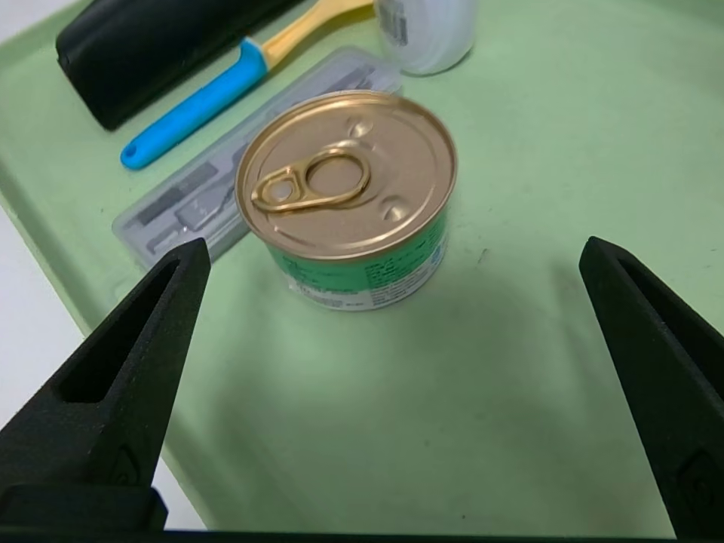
> Give the depth of the point at (x=252, y=489) relative to the camera. [mm]
about 138 millimeters
> For this image, determine the depth of the point at (x=646, y=298). [mm]
about 106 millimeters
> The point at (x=397, y=480): more than 300 millimeters from the lens or not?
no
